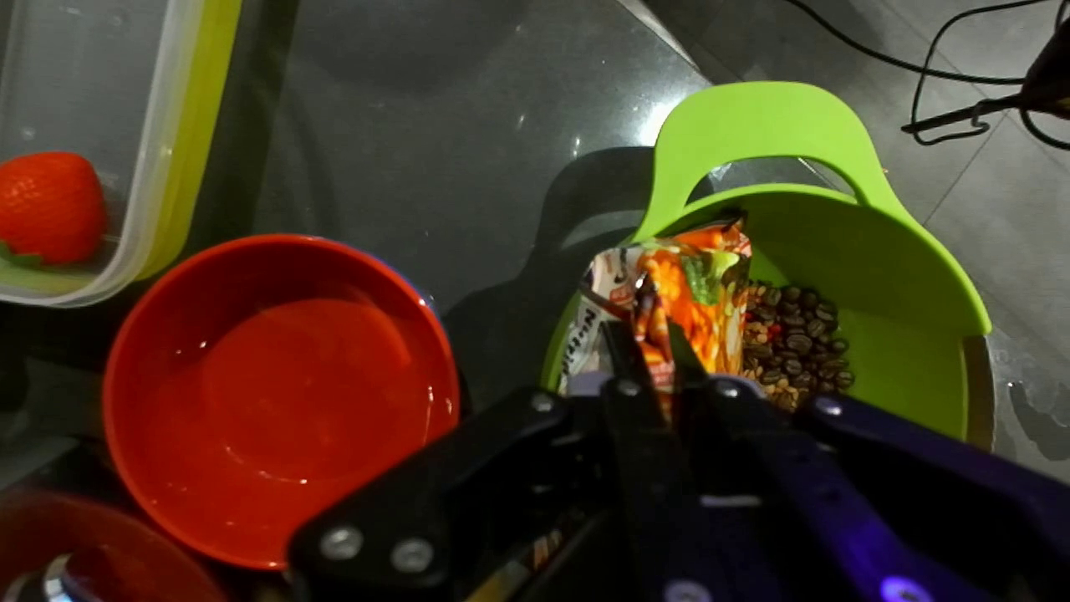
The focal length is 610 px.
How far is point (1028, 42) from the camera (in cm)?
129.3
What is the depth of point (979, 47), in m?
1.28
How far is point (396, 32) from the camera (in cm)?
29.3
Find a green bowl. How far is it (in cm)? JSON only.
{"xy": [841, 243], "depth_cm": 26.8}
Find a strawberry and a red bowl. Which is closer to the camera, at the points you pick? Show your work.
Strawberry: at (53, 218), depth ~ 25.0 cm
Red bowl: at (280, 379), depth ~ 29.4 cm
Depths: 25.0 < 29.4
Answer: strawberry
